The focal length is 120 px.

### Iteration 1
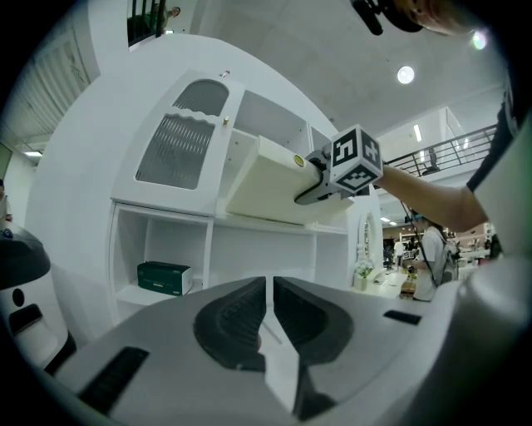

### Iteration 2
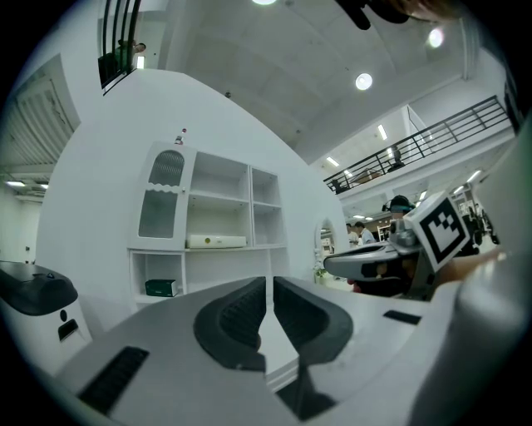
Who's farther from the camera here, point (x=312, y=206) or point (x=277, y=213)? point (x=312, y=206)
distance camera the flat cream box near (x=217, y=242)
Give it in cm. roughly 64.3 cm
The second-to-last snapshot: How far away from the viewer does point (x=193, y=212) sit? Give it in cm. roughly 29.9 cm
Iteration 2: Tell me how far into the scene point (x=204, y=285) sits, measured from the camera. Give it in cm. roughly 75.1 cm
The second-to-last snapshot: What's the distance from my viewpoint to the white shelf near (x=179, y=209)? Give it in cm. roughly 28.1 cm
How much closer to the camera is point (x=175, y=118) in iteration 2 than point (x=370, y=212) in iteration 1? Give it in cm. 42.4 cm
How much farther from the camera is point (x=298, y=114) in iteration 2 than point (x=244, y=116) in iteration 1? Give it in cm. 344.9 cm
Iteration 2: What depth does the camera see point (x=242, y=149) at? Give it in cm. roughly 127.3 cm
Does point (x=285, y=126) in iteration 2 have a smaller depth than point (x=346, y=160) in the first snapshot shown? no
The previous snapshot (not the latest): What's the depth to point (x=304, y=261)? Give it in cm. roughly 77.1 cm
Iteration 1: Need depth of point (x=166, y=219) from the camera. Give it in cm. roughly 34.0 cm
